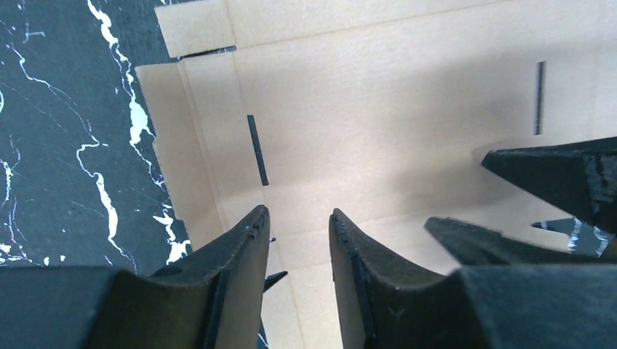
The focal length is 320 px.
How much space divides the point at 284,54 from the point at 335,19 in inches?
1.45

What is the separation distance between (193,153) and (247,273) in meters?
0.129

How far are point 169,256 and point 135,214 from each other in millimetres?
39

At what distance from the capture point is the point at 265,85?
0.200 metres

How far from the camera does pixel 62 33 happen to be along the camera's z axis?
7.27 inches

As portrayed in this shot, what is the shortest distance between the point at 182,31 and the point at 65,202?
14.2 centimetres

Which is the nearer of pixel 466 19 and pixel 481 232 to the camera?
pixel 481 232

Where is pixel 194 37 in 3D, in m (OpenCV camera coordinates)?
(-0.066, -0.085, 0.190)

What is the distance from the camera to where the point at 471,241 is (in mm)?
158

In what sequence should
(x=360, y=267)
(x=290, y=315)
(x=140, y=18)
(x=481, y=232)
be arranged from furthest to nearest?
(x=290, y=315) > (x=140, y=18) > (x=481, y=232) > (x=360, y=267)

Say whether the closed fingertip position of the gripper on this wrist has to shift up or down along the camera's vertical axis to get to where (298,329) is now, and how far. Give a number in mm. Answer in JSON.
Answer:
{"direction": "down", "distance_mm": 107}

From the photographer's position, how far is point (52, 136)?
7.94 inches

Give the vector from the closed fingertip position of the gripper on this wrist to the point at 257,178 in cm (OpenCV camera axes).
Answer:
(-2.9, -1.7, 6.8)

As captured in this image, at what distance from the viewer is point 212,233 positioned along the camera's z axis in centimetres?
21.9

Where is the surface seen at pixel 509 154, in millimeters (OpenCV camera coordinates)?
(128, -14, 193)

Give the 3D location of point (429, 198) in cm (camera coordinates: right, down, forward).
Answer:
(9.3, 1.6, 22.9)

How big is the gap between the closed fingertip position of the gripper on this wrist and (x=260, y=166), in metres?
0.075

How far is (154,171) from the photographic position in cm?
21.2

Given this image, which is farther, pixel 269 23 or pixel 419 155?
pixel 419 155

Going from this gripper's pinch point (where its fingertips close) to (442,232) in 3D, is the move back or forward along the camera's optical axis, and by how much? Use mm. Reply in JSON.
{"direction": "forward", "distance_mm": 26}

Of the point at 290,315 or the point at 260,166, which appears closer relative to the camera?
the point at 260,166

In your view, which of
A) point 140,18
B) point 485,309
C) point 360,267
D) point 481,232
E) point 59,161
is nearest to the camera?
point 485,309

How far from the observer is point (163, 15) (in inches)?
7.29

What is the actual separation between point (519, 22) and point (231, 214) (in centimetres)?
22.8

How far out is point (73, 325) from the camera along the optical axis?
0.030m

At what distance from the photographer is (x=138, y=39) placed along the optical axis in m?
0.188

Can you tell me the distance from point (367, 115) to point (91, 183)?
0.630 feet
